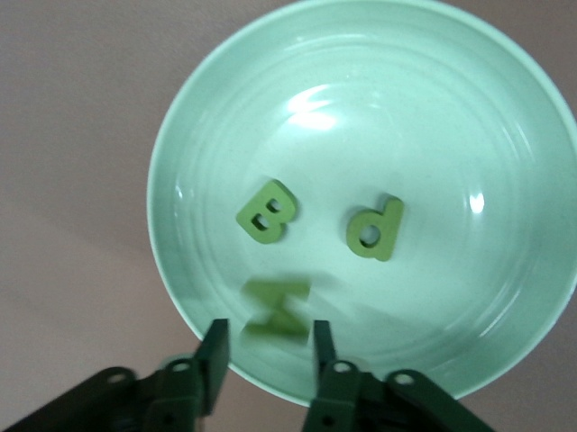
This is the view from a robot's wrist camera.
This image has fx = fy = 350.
Pixel (437, 65) is at a depth of 6 inches.
The camera sees pixel (518, 357) at a depth of 6 inches.
The photo places pixel (258, 253) at a depth of 8 inches.
